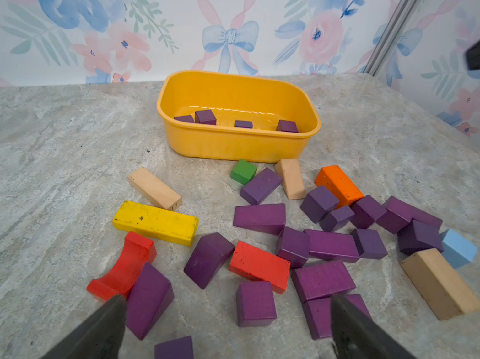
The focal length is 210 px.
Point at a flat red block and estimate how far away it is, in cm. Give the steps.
Location: (259, 266)
Opposite edges: (233, 255), (288, 279)
Size in pixels = sqrt((288 - 233)^2 + (279 - 255)^2) = 60 px
Real size: about 6.0 cm
Distance = focal length * real size / size in pixels = 210 * 6.0 / 60 = 21.0 cm
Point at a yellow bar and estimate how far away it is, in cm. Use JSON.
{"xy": [155, 222], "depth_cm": 23.5}
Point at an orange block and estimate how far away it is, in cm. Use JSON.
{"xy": [338, 184], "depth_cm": 28.8}
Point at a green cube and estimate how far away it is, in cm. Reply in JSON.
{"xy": [243, 171], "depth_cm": 30.4}
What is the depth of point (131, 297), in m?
0.185
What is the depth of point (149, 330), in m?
0.185
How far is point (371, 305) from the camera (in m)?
0.221
